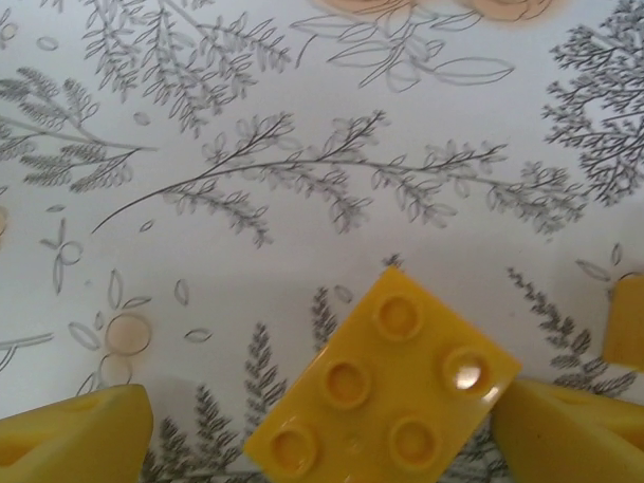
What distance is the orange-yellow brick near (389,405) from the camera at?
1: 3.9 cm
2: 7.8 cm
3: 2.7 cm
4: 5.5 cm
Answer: 2
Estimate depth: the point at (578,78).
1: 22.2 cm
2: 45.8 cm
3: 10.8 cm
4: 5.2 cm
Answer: 3
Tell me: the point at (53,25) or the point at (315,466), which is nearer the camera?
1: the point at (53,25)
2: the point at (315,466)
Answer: 2
